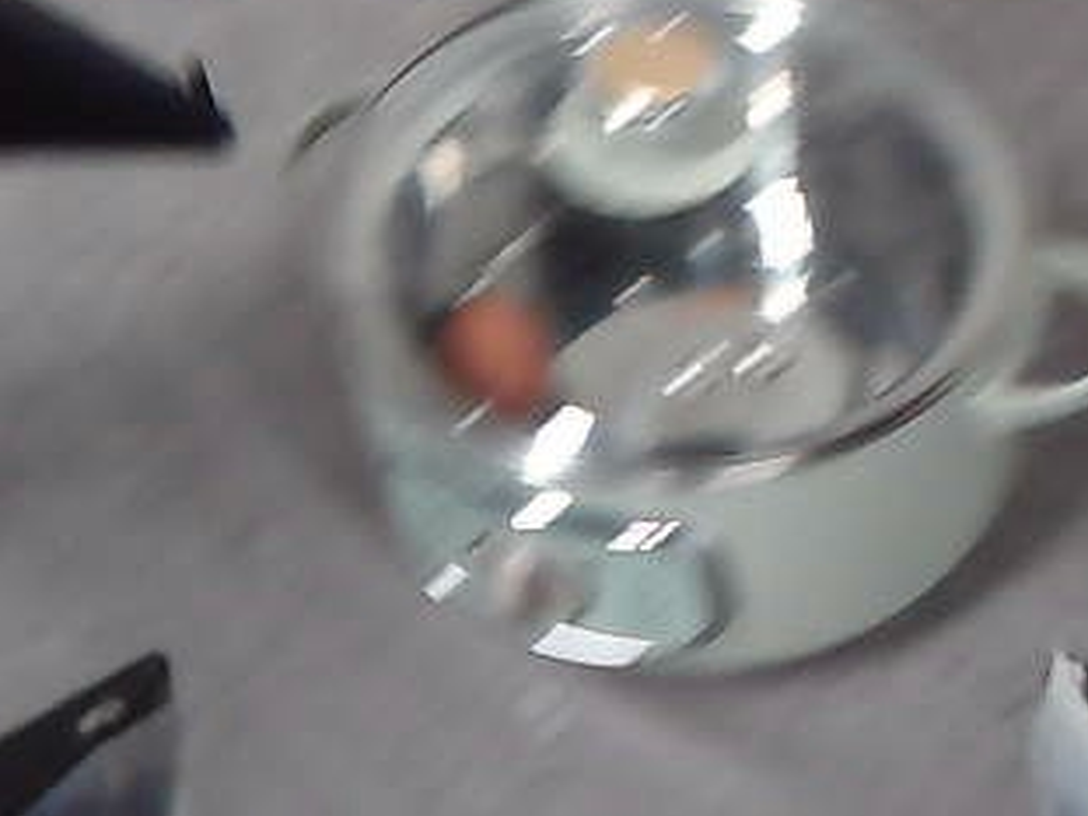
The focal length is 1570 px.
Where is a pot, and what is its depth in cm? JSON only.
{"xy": [690, 379], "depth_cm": 62.1}
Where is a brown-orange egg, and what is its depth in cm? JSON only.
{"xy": [491, 355], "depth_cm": 61.0}
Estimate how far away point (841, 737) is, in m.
0.546
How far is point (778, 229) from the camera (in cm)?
62.1
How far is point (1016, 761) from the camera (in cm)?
53.5
